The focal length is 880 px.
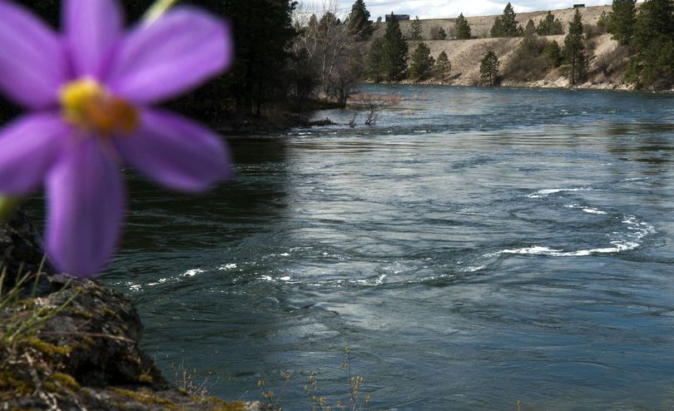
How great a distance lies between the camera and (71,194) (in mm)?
316

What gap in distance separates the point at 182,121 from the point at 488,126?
1447 inches

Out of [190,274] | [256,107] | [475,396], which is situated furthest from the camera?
[256,107]

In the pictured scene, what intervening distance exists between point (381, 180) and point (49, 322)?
1612 cm

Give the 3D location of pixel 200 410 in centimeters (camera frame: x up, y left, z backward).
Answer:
(-72, 48, -308)

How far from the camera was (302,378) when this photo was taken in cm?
741

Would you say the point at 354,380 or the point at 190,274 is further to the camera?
the point at 190,274

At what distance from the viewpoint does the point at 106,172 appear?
0.33 metres

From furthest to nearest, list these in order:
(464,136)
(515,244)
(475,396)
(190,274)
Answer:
(464,136)
(515,244)
(190,274)
(475,396)

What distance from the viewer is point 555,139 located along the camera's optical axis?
2978 cm

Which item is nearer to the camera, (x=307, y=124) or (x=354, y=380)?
(x=354, y=380)

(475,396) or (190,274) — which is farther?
(190,274)

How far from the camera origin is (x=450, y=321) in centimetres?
920

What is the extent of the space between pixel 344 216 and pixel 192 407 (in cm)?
1168

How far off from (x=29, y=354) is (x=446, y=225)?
11737 mm

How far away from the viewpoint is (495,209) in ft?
51.5

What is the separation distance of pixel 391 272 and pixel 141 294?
316cm

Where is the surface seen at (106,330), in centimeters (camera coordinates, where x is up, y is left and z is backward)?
(-48, 88, -336)

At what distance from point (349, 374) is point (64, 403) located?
5.28 metres

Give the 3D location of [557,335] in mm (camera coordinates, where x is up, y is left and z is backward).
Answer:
(-1302, -2209, -8805)

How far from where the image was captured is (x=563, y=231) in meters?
13.8

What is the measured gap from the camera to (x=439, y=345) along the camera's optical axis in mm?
8398

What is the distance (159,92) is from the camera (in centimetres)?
32
